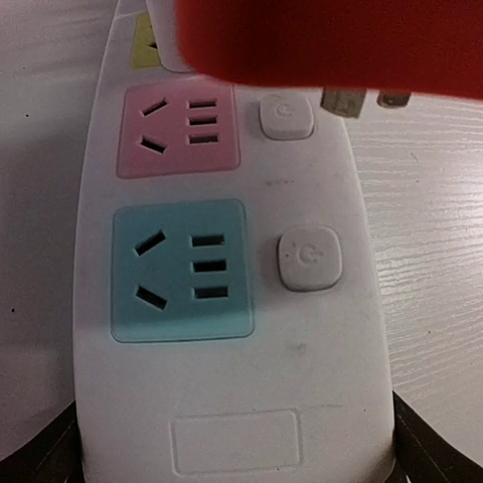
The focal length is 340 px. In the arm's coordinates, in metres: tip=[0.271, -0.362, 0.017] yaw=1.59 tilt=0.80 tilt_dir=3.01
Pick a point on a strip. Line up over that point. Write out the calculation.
Strip: at (232, 403)
Where the gripper would land: (236, 413)
Error right in the picture ≈ -0.005 m
Error up in the picture ≈ 0.007 m
Picture right, in the arm's axes = (cos(yaw), sin(yaw)) = (cos(1.59), sin(1.59)) = (-0.019, 1.000)
Picture up, in the arm's axes = (-sin(yaw), cos(yaw)) = (-1.000, -0.019)
Move = error right * picture right + error up * picture up = -0.005 * (-0.019, 1.000) + 0.007 * (-1.000, -0.019) = (-0.007, -0.005) m
New position = tip + move = (0.271, -0.362) + (-0.007, -0.005) = (0.264, -0.367) m
Length of the move = sqrt((-0.007)^2 + (-0.005)^2) = 0.009 m
Lined up before the move (within 0.02 m)? 0.009 < 0.02, so yes
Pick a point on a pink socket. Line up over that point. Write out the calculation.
Pink socket: at (177, 131)
Where the gripper would land: (236, 413)
Error right in the picture ≈ -0.021 m
Error up in the picture ≈ 0.074 m
Picture right, in the arm's axes = (cos(yaw), sin(yaw)) = (cos(1.59), sin(1.59)) = (-0.019, 1.000)
Picture up, in the arm's axes = (-sin(yaw), cos(yaw)) = (-1.000, -0.019)
Move = error right * picture right + error up * picture up = -0.021 * (-0.019, 1.000) + 0.074 * (-1.000, -0.019) = (-0.074, -0.022) m
New position = tip + move = (0.271, -0.362) + (-0.074, -0.022) = (0.197, -0.384) m
Length of the move = sqrt((-0.074)^2 + (-0.022)^2) = 0.077 m
Lined up before the move (within 0.02 m)? 0.077 >= 0.02, so no
